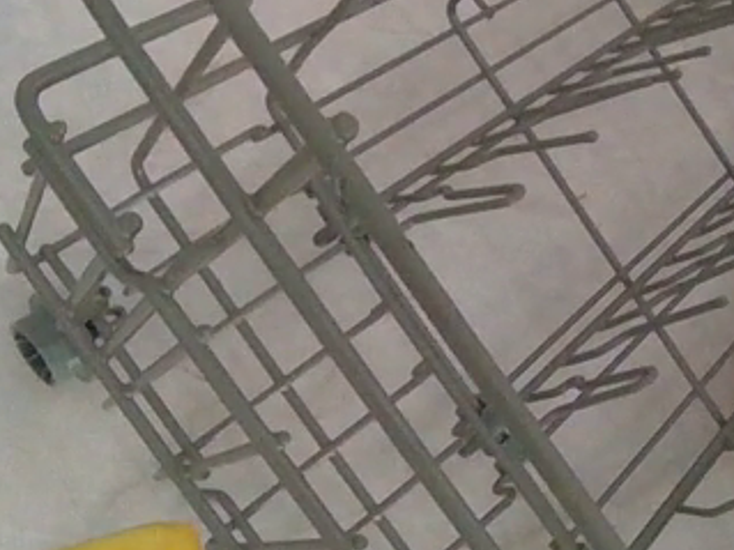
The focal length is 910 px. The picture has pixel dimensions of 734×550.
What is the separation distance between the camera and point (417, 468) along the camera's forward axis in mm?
169

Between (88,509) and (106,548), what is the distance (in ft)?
0.88

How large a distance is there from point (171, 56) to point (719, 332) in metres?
0.31

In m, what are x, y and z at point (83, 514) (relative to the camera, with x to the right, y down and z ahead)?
(-0.099, 0.084, 0.338)

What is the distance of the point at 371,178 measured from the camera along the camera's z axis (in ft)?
1.39

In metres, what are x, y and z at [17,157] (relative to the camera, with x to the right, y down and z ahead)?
(-0.133, -0.046, 0.362)

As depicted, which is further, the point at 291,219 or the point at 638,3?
the point at 638,3

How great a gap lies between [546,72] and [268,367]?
0.745 feet

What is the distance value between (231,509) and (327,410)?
0.189ft

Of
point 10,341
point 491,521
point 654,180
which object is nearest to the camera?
point 10,341

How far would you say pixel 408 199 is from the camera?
1.374 ft

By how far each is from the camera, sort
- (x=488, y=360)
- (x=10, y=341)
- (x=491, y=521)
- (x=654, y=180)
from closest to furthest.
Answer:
(x=488, y=360) → (x=10, y=341) → (x=491, y=521) → (x=654, y=180)

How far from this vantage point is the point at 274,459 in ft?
0.66

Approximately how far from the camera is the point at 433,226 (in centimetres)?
43.0

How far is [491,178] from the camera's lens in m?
0.45

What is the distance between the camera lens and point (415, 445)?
0.552 feet

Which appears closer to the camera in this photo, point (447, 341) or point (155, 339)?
point (447, 341)

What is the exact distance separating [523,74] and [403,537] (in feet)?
0.80

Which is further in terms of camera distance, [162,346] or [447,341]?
[162,346]

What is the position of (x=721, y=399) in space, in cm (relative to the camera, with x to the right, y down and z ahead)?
(18.6, 6.6, 46.0)

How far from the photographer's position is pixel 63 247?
1.160 ft

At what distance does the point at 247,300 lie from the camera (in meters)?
0.38

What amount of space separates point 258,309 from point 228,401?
0.18 metres
